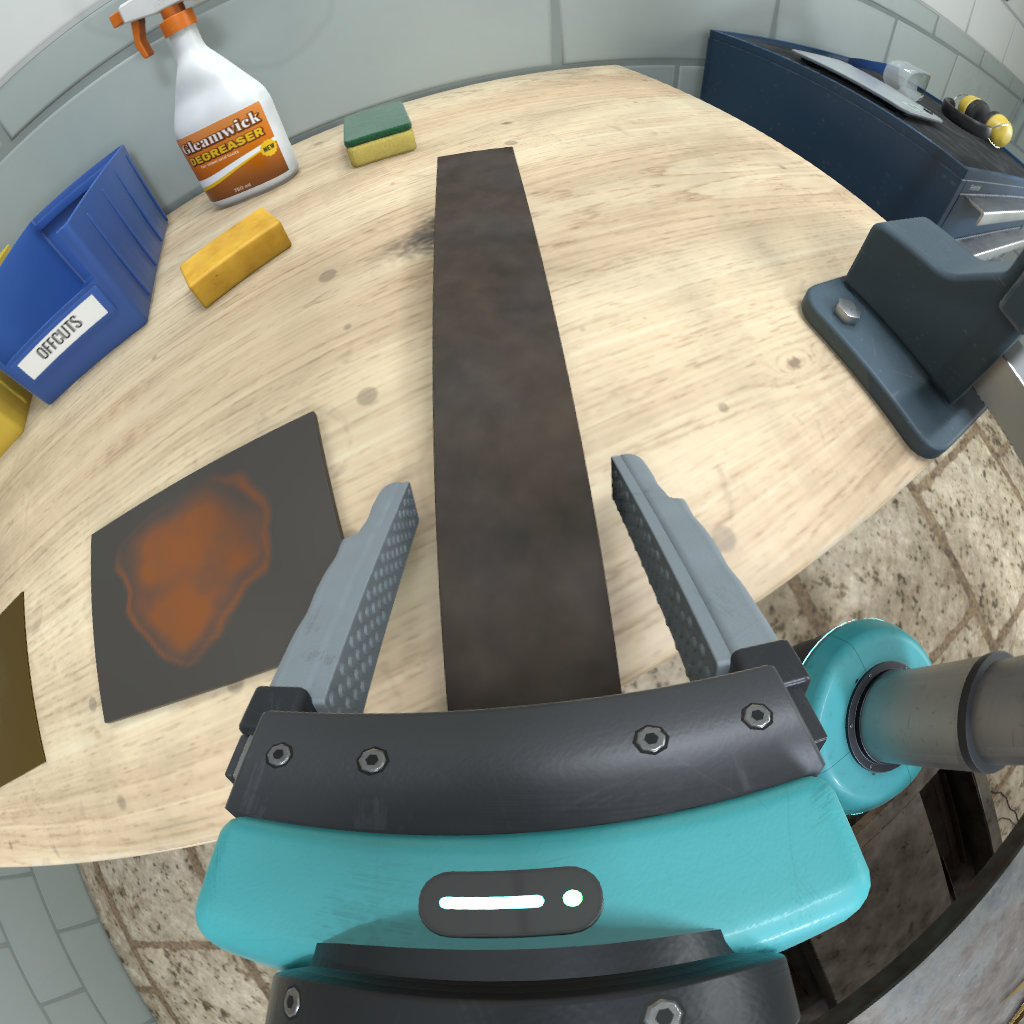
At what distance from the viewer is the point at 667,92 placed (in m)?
0.387

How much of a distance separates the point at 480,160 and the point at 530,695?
29.4cm

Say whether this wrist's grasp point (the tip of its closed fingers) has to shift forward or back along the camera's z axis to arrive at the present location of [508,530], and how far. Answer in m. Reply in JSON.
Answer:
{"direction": "back", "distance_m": 0.025}

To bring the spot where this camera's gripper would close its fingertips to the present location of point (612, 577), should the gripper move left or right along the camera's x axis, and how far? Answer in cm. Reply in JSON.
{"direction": "right", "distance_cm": 4.1}

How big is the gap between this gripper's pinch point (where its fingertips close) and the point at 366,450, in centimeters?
8.8

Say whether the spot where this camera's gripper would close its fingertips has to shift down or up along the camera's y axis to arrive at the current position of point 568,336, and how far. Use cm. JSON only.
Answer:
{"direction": "up", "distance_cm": 8.4}

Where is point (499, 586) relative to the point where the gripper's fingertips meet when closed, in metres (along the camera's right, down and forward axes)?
(-0.004, 0.031, -0.032)

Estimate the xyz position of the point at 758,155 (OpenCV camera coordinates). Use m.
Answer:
(0.242, -0.349, 0.315)

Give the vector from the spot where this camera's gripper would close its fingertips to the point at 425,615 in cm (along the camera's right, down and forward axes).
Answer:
(-3.6, 5.1, 1.7)

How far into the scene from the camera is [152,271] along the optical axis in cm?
31.0

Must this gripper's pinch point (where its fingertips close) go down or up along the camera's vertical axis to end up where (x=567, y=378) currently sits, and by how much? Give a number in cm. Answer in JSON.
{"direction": "up", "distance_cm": 4.0}

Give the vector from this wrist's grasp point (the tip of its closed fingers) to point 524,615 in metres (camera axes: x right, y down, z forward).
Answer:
(0.004, 0.038, -0.035)

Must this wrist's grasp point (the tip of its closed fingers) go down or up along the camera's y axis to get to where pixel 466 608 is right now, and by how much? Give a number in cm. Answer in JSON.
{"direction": "down", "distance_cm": 3.7}

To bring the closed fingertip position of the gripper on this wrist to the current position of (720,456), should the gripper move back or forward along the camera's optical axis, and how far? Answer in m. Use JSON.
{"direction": "forward", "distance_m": 0.032}

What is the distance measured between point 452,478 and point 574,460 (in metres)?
0.040

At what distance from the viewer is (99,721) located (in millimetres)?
172

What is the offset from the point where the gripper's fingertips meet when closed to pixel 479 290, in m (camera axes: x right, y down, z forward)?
(-0.014, -0.086, 0.015)

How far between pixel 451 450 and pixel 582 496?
0.046 m

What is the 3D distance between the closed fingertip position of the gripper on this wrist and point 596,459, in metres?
0.055

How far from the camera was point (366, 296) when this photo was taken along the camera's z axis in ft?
0.852
